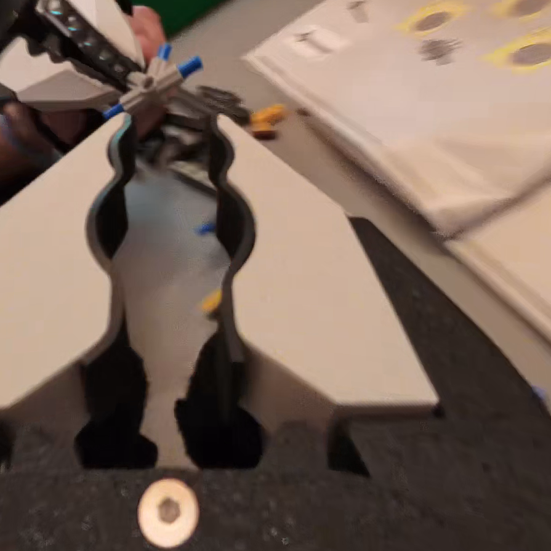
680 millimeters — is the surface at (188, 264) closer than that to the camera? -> yes
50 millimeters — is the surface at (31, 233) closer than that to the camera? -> no
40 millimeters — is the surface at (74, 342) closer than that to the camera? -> no
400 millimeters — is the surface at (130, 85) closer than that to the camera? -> yes
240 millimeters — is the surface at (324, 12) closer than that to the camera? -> no
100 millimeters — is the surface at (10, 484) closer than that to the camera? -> yes
